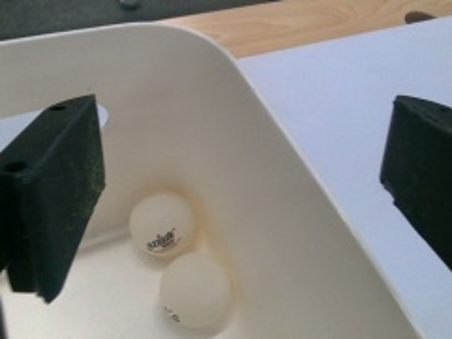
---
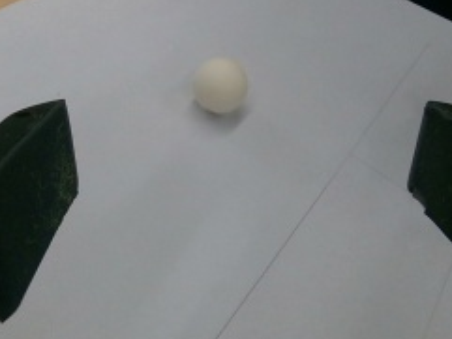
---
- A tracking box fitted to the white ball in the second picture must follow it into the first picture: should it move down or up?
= down
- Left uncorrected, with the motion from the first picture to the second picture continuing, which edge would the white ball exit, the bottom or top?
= top
